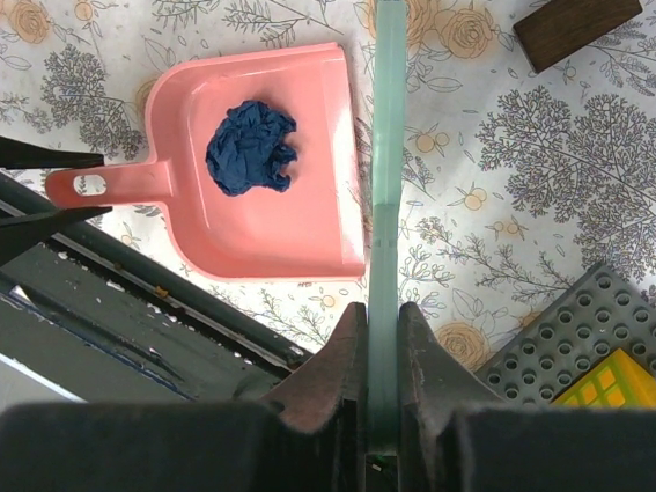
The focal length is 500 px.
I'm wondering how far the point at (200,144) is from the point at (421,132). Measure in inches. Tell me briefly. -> The straight-line distance between the point at (421,132) and the point at (200,144) is 5.9 in.
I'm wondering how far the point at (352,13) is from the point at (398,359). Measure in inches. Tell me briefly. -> The straight-line distance between the point at (398,359) and the point at (352,13) is 10.0 in.
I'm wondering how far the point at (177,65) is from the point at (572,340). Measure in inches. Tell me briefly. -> The straight-line distance between the point at (572,340) and the point at (177,65) is 12.0 in.
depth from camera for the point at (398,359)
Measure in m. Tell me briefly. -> The point at (398,359) has a depth from the camera of 0.103 m.
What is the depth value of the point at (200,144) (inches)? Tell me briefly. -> The point at (200,144) sits 13.8 in from the camera.
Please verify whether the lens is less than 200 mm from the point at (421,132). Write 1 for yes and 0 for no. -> 0
